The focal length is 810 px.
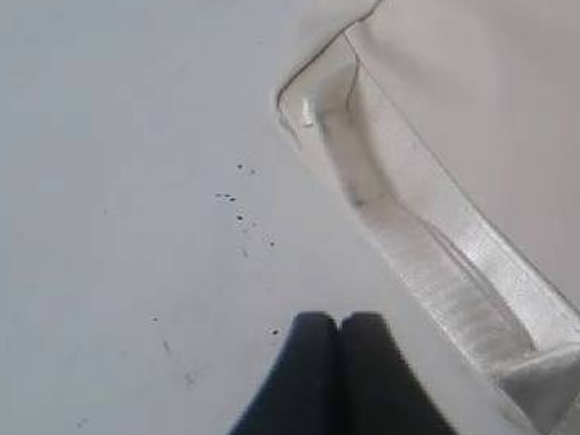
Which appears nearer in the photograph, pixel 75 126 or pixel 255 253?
pixel 255 253

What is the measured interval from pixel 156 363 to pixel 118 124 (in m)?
0.129

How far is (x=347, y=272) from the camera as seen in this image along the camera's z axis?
0.276m

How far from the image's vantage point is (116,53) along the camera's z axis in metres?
0.395

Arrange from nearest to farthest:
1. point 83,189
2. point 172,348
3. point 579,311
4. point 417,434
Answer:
1. point 417,434
2. point 579,311
3. point 172,348
4. point 83,189

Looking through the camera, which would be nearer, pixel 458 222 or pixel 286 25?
pixel 458 222

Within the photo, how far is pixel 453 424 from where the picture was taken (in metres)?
0.233

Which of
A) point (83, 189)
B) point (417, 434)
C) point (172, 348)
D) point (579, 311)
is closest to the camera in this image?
point (417, 434)

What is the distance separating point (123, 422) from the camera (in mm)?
254

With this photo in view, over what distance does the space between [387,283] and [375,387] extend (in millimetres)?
178

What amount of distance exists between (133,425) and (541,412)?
0.390 ft

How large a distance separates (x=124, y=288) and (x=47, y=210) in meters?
0.058

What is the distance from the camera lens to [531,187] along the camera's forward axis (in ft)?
0.743

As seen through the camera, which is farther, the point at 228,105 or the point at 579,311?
the point at 228,105

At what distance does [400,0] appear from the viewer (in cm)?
29.1

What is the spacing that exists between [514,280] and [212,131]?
15.9 cm

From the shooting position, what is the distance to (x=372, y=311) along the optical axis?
263 mm

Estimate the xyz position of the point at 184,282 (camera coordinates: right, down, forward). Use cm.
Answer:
(-3.7, 2.2, 28.7)

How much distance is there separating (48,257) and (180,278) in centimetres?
5.5

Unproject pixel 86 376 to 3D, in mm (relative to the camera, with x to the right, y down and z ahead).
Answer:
(-64, 50, 268)

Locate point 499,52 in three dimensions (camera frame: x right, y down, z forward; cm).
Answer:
(6.4, -5.1, 24.4)

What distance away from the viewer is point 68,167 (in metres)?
0.342

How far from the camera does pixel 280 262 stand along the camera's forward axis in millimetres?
285
